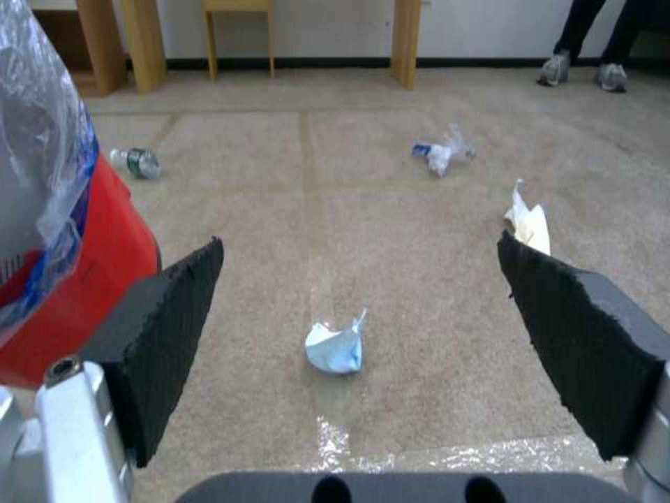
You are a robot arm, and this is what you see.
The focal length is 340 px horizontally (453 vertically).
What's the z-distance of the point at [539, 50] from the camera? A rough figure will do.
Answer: ~2219 mm
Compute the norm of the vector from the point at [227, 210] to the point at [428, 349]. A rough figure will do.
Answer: ~576 mm
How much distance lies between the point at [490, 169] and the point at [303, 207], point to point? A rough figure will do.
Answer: ~623 mm
